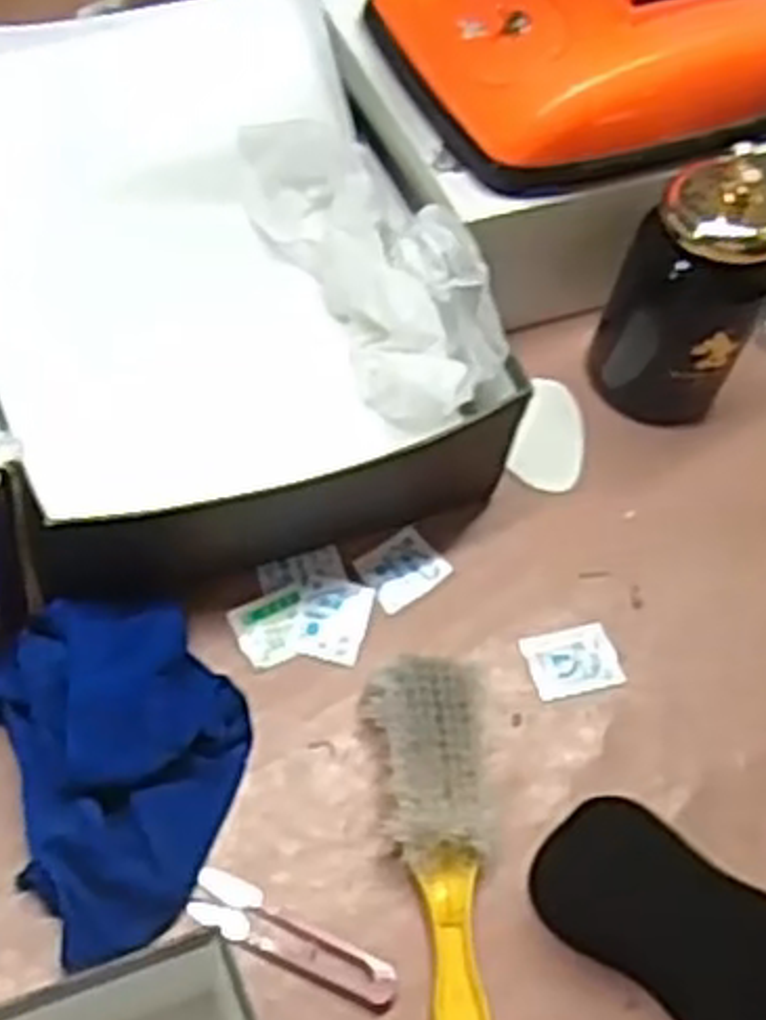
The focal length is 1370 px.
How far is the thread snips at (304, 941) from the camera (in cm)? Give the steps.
Edge pixels: (193, 887), (395, 1000)
Physical size ~ 10.2 cm
Size in pixels = sqrt((395 - 193)**2 + (1000 - 887)**2) = 231 px
Distance = focal length * physical size / size in pixels = 1370 * 10.2 / 231 = 60.5 cm
